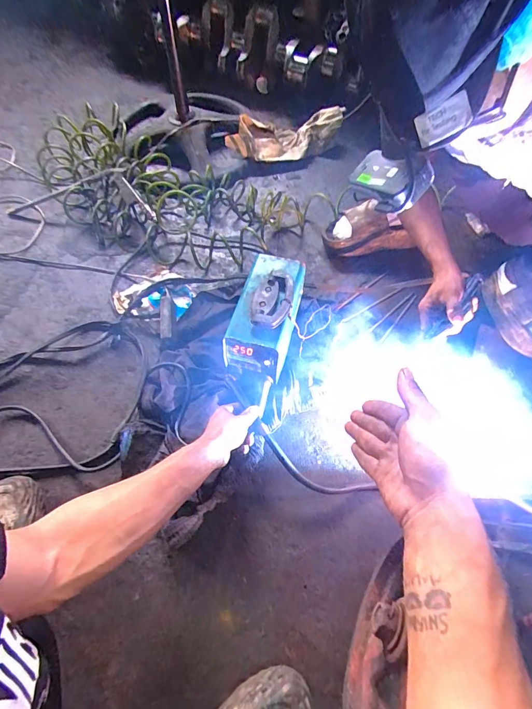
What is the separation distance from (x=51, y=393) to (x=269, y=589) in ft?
1.819

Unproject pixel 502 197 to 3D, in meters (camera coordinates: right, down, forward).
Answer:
(0.595, -0.395, 0.897)

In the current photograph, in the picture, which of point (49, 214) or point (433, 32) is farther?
point (49, 214)

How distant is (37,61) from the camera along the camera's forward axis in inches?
55.41

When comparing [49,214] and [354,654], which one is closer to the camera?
[354,654]

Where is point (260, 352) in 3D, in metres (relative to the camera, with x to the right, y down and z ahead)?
(-0.011, -0.003, 0.636)

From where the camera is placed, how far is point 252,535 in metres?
0.587

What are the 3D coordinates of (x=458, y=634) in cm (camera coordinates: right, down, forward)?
(11.4, 16.7, 21.2)

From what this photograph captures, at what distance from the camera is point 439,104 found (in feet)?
1.116

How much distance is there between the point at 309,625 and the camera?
0.526 m

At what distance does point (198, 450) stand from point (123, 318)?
43.5cm

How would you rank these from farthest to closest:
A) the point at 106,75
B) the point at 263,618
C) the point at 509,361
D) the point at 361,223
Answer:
the point at 106,75 > the point at 361,223 > the point at 509,361 > the point at 263,618

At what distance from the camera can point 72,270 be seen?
880 mm

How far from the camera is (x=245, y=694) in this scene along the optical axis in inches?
18.89

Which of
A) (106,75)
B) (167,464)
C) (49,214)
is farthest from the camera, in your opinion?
(106,75)

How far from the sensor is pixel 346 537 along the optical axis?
58.6cm

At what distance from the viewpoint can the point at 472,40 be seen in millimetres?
300

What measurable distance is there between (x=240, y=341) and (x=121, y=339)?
1.017ft

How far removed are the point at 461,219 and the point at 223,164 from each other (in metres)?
0.702

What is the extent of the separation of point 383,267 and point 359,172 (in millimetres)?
481

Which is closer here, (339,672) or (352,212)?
(339,672)

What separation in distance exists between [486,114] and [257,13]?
41.77 inches

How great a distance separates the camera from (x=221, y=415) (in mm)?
562
